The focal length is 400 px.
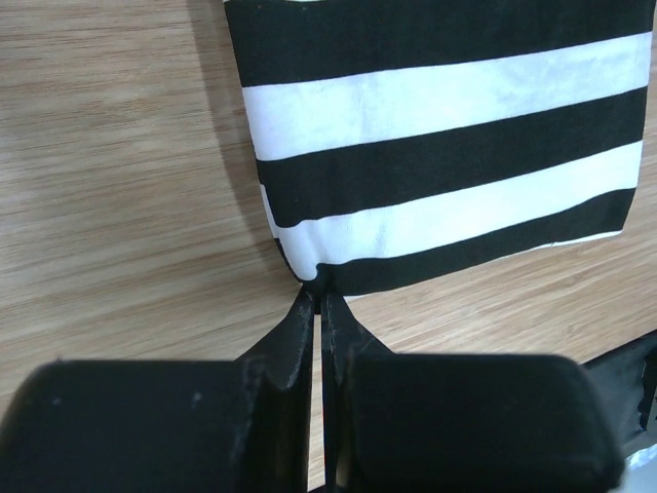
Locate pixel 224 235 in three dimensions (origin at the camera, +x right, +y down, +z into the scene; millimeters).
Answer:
(-35, -4, 133)

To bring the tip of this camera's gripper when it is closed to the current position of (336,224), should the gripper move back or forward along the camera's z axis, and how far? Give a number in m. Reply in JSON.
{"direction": "back", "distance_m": 0.023}

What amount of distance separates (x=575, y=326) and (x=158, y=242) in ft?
0.738

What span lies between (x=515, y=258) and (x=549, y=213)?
0.037 meters

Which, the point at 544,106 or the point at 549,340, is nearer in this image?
the point at 544,106

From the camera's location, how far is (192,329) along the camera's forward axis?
139 mm

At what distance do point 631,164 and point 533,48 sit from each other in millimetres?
74

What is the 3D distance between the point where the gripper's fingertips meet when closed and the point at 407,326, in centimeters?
5.0

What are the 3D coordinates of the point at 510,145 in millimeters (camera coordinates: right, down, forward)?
(63, -36, 140)

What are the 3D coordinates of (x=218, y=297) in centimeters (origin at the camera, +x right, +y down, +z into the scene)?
(-3.9, 1.7, 13.9)

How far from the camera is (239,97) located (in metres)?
0.122

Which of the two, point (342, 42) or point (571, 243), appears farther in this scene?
point (571, 243)

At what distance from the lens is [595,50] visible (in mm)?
140

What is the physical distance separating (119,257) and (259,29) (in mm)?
78

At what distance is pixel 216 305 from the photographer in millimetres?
140

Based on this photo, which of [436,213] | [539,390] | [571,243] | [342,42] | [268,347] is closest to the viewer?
[539,390]

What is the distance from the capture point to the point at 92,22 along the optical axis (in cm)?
10.2

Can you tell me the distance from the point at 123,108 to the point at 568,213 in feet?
0.543

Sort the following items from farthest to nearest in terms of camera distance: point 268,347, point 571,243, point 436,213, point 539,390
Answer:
point 571,243, point 436,213, point 268,347, point 539,390

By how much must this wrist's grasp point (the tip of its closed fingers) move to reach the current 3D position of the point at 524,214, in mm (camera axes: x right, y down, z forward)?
(78, -32, 6)

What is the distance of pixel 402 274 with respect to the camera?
0.145 metres

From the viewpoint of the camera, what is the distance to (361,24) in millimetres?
112

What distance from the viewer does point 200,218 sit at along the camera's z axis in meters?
0.129

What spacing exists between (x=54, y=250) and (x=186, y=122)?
0.173ft

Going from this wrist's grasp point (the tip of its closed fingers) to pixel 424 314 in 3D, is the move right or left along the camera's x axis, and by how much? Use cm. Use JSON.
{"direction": "right", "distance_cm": 4.6}

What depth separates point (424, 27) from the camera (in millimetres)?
118

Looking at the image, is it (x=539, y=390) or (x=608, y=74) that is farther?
(x=608, y=74)
